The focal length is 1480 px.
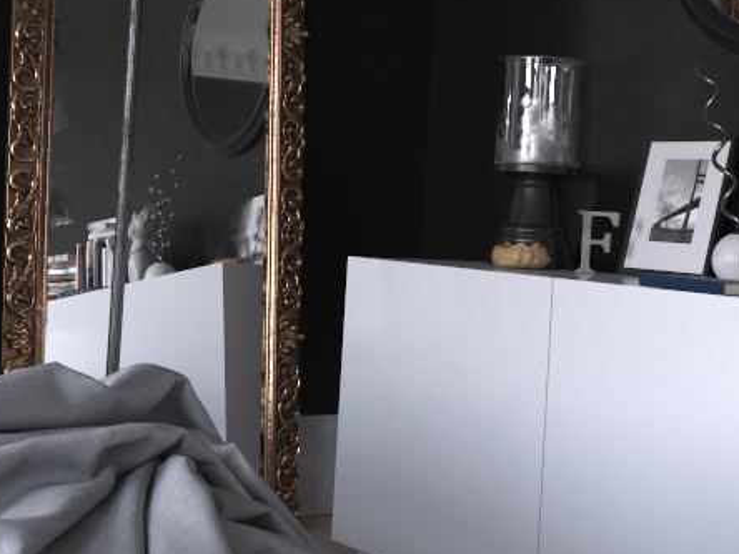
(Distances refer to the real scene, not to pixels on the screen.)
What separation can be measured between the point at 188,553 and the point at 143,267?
2814 mm

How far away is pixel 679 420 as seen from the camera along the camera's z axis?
3.28m

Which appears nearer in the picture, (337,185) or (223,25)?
(223,25)

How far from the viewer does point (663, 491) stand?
10.9 ft

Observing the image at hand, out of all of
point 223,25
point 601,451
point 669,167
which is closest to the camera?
point 601,451

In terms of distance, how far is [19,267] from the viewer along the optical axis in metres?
4.22

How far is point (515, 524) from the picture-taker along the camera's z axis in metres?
3.74

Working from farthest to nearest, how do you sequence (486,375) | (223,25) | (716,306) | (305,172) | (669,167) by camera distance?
(305,172) > (223,25) > (669,167) > (486,375) > (716,306)

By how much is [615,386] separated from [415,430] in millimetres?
802

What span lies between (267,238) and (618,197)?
3.66 ft

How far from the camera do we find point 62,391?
2035 millimetres

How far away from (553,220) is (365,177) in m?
0.90

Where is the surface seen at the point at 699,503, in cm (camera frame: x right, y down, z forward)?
(71, 49, 323)

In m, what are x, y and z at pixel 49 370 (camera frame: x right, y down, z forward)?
(-0.44, 0.13, 2.05)

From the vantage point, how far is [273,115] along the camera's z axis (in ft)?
15.4

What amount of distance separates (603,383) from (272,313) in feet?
4.87

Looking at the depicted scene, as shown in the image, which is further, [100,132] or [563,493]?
[100,132]

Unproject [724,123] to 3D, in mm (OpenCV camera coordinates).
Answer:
(980, -422, 4046)

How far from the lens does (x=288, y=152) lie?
473cm

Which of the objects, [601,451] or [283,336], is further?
[283,336]

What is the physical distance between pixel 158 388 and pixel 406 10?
3142 mm

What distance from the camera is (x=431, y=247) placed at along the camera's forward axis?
5.16 metres

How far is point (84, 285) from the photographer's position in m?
4.35
